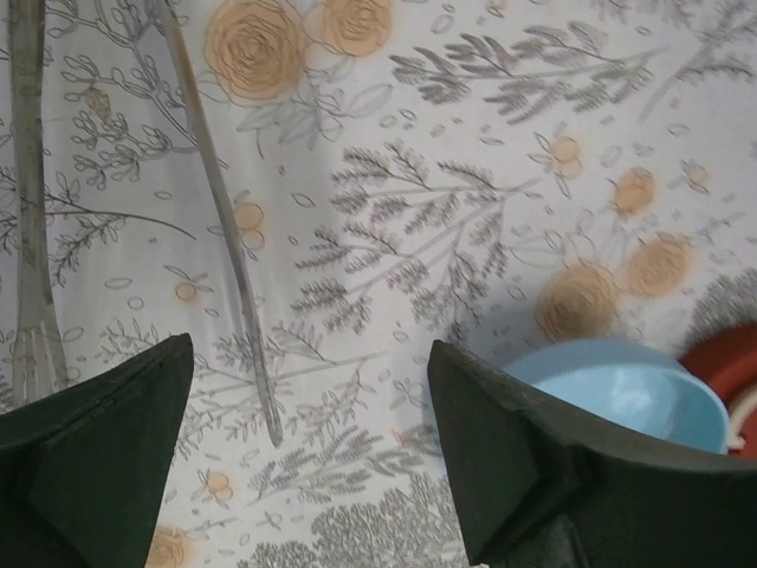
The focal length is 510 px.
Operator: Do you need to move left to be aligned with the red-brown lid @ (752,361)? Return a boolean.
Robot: false
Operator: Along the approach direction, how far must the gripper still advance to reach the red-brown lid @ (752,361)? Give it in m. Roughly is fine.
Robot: roughly 0.04 m
